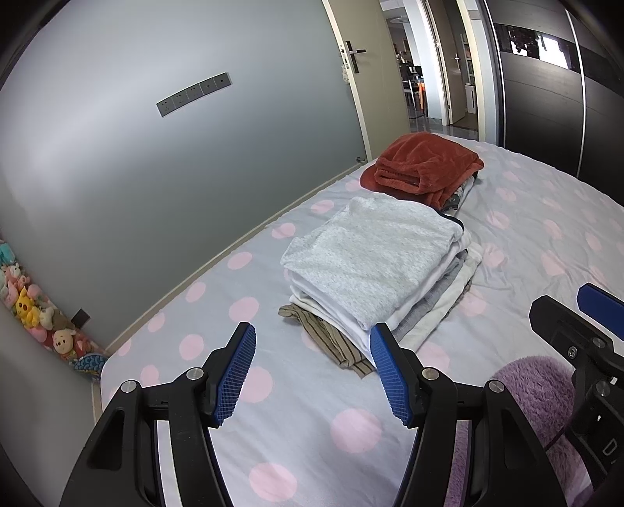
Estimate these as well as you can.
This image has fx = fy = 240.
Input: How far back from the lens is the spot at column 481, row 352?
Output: ~29 centimetres
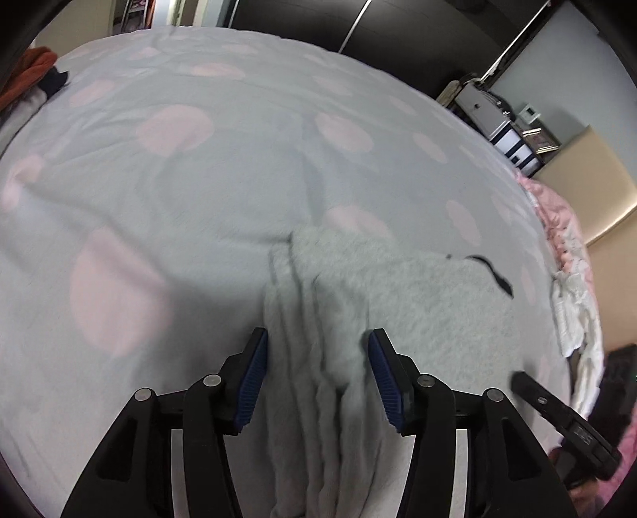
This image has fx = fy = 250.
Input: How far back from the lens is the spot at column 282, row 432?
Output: ~10 centimetres
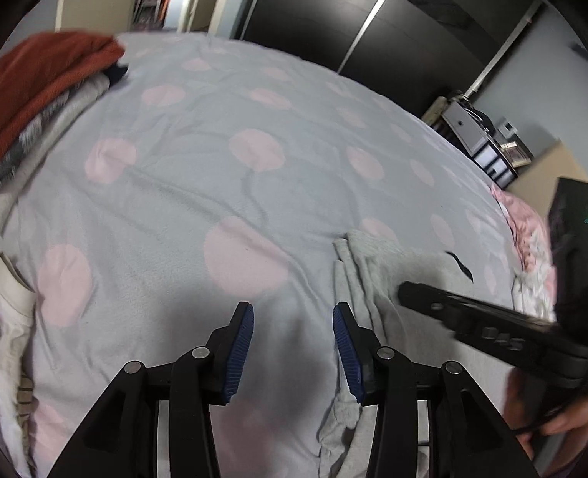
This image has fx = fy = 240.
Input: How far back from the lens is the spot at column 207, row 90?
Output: ~32 centimetres
